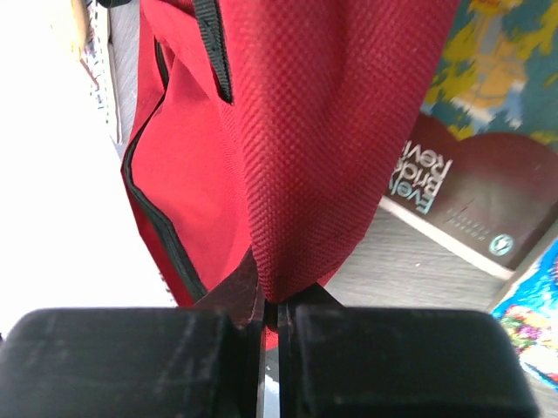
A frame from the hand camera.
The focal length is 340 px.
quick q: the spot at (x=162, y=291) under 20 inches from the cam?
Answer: no
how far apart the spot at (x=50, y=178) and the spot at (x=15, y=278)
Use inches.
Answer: 7.9 inches
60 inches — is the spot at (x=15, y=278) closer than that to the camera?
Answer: yes
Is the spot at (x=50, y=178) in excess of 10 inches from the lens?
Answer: yes
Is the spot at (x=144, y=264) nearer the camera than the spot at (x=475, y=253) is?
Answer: no
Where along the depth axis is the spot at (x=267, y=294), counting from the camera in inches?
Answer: 3.5 inches
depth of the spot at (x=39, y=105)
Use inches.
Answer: 26.6 inches
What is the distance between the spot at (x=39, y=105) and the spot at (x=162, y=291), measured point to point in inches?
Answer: 18.4 inches
